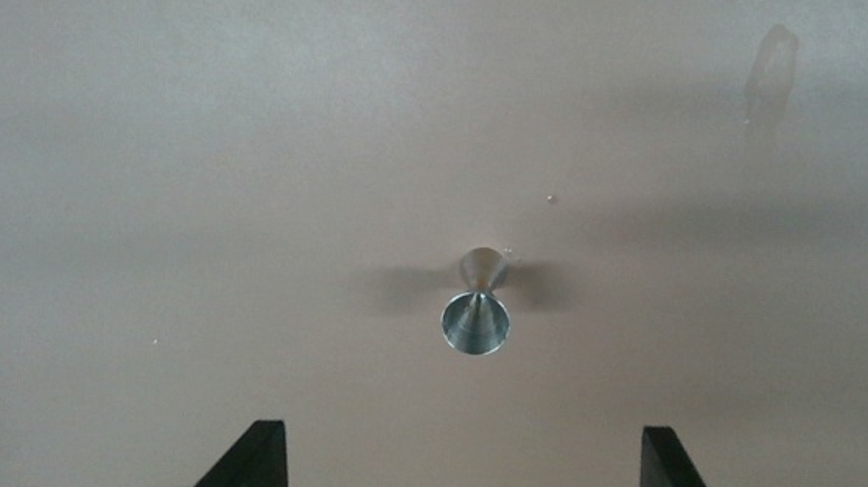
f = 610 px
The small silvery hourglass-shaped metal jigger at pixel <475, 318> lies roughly 11.1 in from the fingertips.
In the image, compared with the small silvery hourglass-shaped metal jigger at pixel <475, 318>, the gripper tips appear lower.
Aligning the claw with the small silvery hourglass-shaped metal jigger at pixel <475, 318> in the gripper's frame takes 0.4 in left and 1.1 in down.
